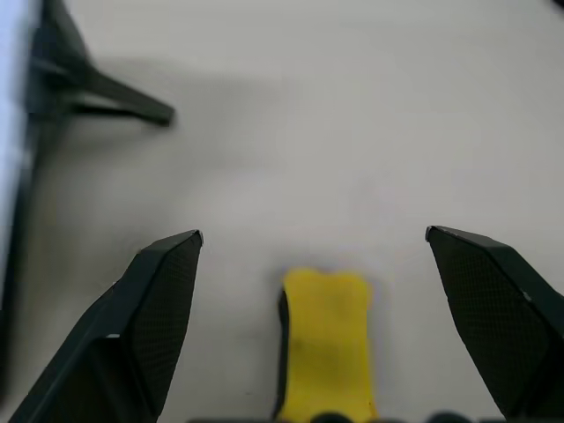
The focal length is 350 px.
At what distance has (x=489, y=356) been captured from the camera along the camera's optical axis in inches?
2.93

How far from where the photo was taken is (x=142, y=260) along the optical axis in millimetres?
75

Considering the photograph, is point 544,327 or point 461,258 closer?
point 544,327

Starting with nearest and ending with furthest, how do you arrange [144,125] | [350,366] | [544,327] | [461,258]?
1. [544,327]
2. [461,258]
3. [350,366]
4. [144,125]

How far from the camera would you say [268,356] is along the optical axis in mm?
139

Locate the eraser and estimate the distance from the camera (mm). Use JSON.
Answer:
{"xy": [328, 338], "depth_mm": 134}

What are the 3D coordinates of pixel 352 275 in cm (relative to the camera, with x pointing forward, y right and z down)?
(14.5, 3.1, 2.7)

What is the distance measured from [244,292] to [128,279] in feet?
0.28

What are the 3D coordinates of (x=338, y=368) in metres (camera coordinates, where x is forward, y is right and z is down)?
(0.129, 0.023, 0.059)

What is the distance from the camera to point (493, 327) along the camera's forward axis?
73 mm

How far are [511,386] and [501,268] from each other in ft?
0.08

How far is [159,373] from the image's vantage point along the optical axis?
70 millimetres

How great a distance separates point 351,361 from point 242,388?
1.65 inches

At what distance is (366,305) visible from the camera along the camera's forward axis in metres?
0.14

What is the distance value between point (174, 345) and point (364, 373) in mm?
81

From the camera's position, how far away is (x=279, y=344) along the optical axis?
0.466 feet

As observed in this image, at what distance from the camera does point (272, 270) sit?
0.16m

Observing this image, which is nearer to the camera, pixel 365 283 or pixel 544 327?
pixel 544 327
